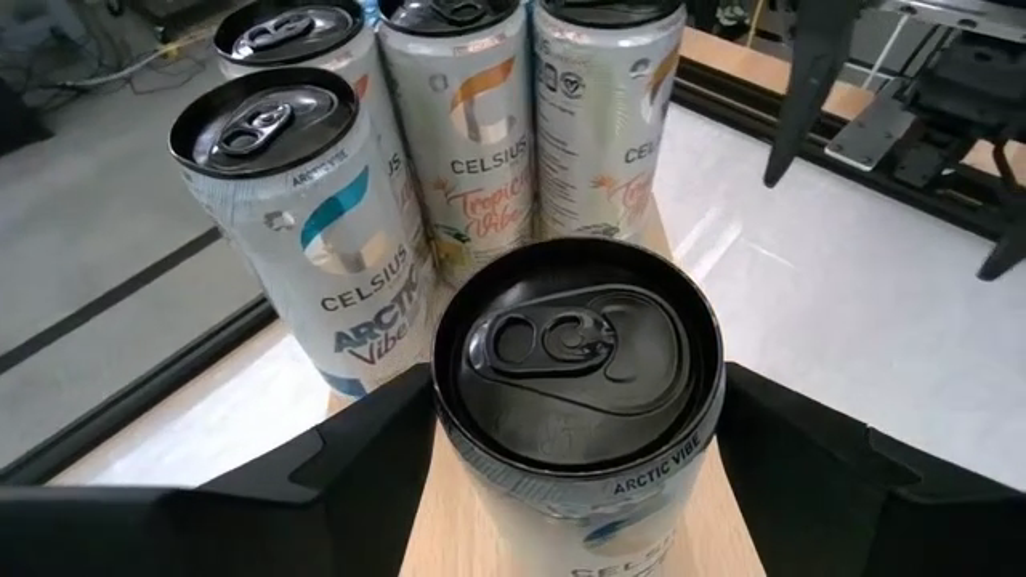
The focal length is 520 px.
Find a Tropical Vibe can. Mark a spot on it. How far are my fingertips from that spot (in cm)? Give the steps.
Where the fingertips would meet: at (565, 384), depth ≈ 11.0 cm
Tropical Vibe can: at (467, 137), depth ≈ 21.0 cm
Ahead = object depth - fingertip depth = 21.0 - 11.0 = 10.0 cm
Right of the fingertips ≈ -3.1 cm
Down from the fingertips ≈ -8.3 cm
Distance = sqrt(ahead^2 + right^2 + down^2) = sqrt(10.0^2 + (-3.1)^2 + (-8.3)^2) = 13.4 cm
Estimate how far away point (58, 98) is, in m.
2.42
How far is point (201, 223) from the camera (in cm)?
186.3
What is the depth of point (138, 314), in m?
1.62
